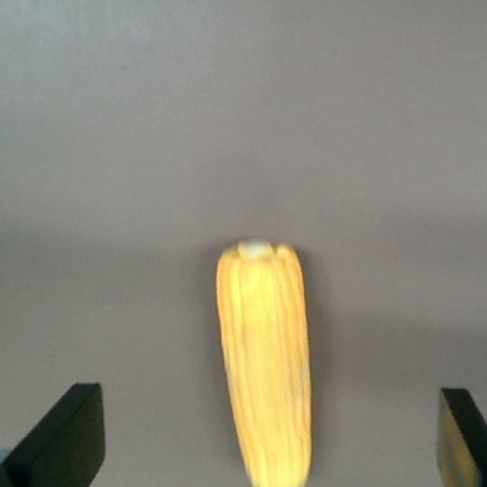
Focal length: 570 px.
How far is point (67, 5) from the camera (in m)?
0.337
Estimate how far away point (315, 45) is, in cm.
33.9
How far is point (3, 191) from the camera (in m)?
0.353
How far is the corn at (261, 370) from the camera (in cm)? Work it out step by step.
Physical span ≈ 4.9 cm
Endpoints: (226, 374), (308, 367)
Span in pixels = sqrt((308 - 226)^2 + (374 - 367)^2) = 82 px
Distance = focal length * physical span / span in pixels = 570 * 4.9 / 82 = 34.1 cm
